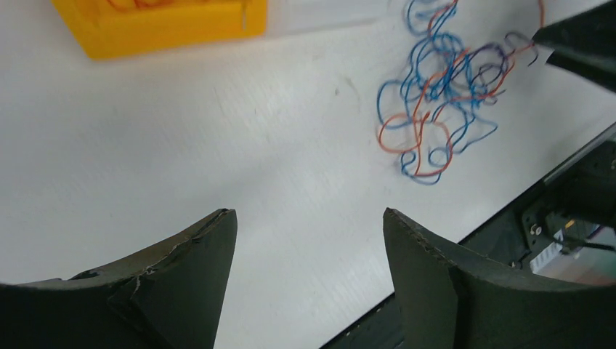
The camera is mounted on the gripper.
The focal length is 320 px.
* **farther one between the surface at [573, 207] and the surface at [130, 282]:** The surface at [573, 207]
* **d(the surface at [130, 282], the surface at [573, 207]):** 0.519 metres
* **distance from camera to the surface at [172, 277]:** 0.084 metres
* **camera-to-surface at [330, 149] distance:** 0.299 metres
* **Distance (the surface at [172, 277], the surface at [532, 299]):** 0.080 metres
